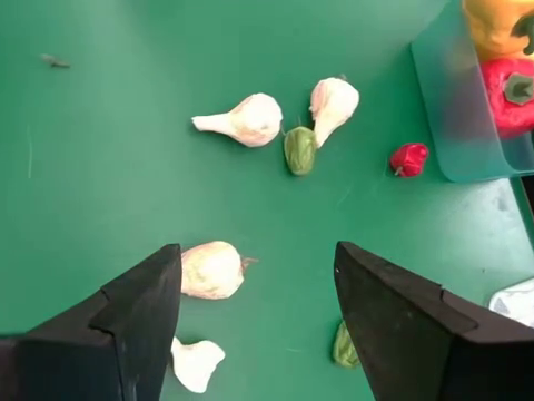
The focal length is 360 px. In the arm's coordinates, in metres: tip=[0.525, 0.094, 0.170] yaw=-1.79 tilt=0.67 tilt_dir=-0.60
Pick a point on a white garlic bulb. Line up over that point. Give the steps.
White garlic bulb: at (211, 269)
Where the gripper would land: (170, 280)
Offset right in the image: about 0.023 m
Offset up in the image: about 0.006 m
Image right, in the arm's axes = (cos(yaw), sin(yaw)) = (cos(-1.79), sin(-1.79)) = (-0.217, -0.976)
Image up, in the arm's axes = (-sin(yaw), cos(yaw)) = (0.976, -0.217)
Move = offset right * image right + offset up * image up = 0.023 * (-0.217, -0.976) + 0.006 * (0.976, -0.217) = (0.001, -0.024) m
Target = tip + move = (0.525, 0.094) + (0.001, -0.024) = (0.526, 0.070) m
Distance to move = sqrt(0.001^2 + (-0.024)^2) = 0.024 m
Lined up before the move (within 0.02 m)? 0.024 >= 0.02, so no
